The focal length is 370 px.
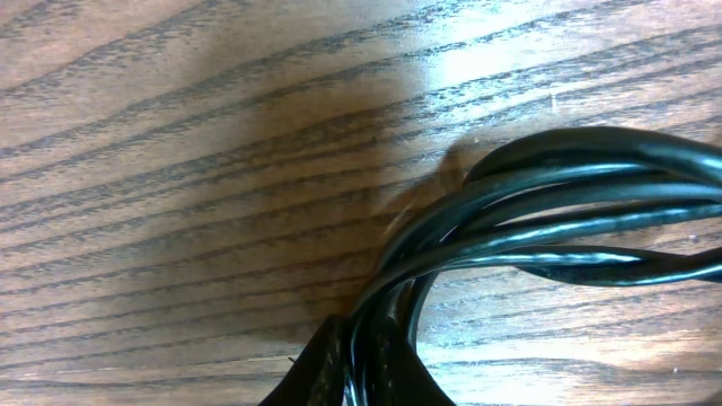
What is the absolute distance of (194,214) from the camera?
8.9 centimetres

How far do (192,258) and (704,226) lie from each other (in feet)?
0.42

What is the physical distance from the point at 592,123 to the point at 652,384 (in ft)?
0.25

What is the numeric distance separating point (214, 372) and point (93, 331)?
0.112 feet

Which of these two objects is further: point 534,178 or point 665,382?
point 665,382

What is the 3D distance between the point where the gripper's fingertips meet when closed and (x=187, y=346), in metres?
0.05

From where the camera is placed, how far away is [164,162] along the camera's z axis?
8.6 cm

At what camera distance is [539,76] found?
8.1 centimetres

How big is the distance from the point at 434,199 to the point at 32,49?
0.10 meters

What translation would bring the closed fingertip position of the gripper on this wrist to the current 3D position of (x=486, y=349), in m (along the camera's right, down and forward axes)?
(0.034, 0.005, 0.003)

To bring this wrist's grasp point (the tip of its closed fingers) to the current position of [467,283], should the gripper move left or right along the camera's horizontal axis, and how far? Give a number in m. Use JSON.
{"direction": "right", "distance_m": 0.028}

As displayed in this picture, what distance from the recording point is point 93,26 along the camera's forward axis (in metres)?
0.08

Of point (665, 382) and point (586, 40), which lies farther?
point (665, 382)

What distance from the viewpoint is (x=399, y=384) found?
60 mm

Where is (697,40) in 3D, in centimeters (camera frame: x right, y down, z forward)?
(7.3, -3.6, 8.0)

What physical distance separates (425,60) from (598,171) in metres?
0.05

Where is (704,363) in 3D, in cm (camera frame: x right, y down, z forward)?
(9.3, 4.4, 9.9)

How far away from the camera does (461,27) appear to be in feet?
0.26

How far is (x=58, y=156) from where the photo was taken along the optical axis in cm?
8.6

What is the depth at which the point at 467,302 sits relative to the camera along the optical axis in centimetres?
9.5

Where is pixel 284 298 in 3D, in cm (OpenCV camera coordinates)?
(-2.0, 2.4, 9.5)

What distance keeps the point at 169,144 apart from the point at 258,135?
0.02 meters

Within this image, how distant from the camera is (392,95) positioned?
8.3cm

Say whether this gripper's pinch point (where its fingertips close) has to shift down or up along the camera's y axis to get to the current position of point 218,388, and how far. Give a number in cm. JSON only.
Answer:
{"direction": "down", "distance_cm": 1.8}
